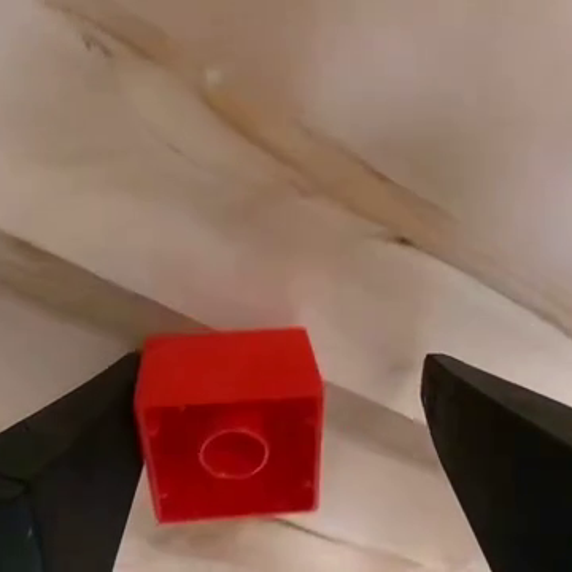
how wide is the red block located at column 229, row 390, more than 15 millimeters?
yes
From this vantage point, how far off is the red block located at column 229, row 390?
I'd say 3.6 inches.
